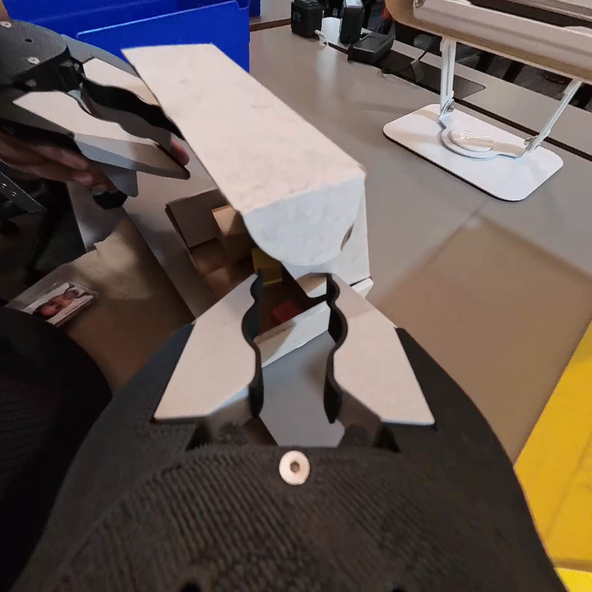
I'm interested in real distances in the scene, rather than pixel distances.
Q1. Distance between the spot at pixel <28, 147> and the spot at pixel <349, 322> please
Reply in plain English.
A1. The real-world distance between the spot at pixel <28, 147> and the spot at pixel <349, 322> is approximately 26.4 cm.

Q2. Camera distance of the spot at pixel <400, 426>? Reply in plain English.
A2. The camera's distance to the spot at pixel <400, 426> comes out to 6.2 cm.

Q3. The spot at pixel <71, 44> or the spot at pixel <445, 108>, farther from camera? Reply in plain English.
A3. Of the spot at pixel <71, 44> and the spot at pixel <445, 108>, the one sitting further away is the spot at pixel <445, 108>.

Q4. Tell me if the spot at pixel <349, 322> is farther away than the spot at pixel <399, 66>. Yes or no?
A4. no

Q5. Find the distance between the spot at pixel <563, 366> and the camera. Reply in plain English.
A5. The photo places the spot at pixel <563, 366> at a depth of 20.7 cm.

